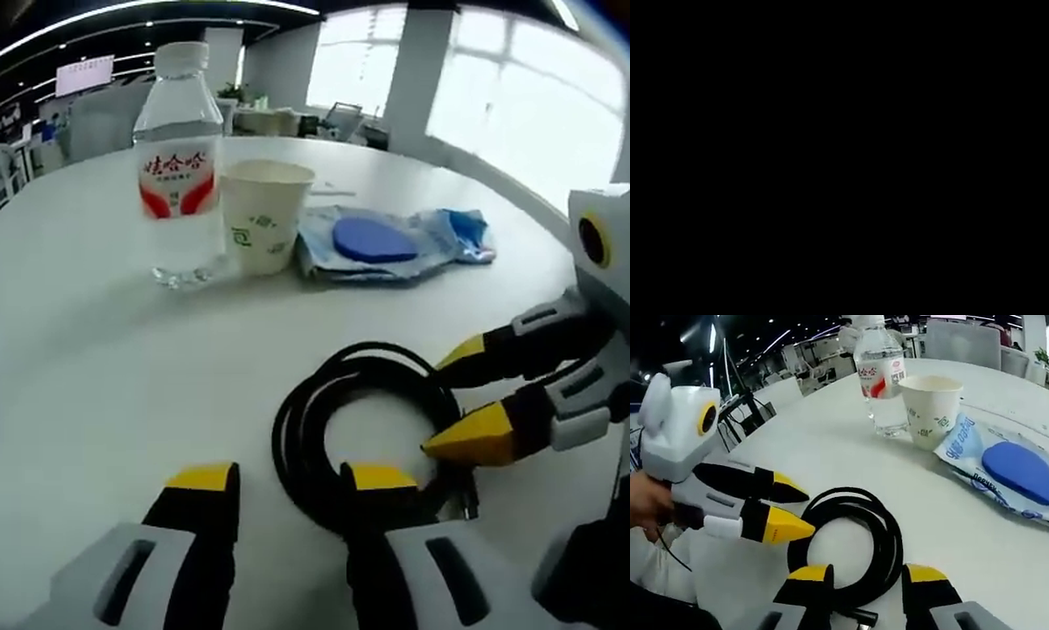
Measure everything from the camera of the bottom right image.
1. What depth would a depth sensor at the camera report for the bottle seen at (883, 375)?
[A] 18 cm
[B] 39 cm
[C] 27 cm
A
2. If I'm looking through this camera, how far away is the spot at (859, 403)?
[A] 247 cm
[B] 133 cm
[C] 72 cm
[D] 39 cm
D
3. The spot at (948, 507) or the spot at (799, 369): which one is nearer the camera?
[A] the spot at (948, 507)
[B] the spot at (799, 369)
A
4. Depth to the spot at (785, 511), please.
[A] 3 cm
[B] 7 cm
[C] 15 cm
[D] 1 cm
C
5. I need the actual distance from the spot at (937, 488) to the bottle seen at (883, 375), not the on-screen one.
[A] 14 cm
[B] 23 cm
A
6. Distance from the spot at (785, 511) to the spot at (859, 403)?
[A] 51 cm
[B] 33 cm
B
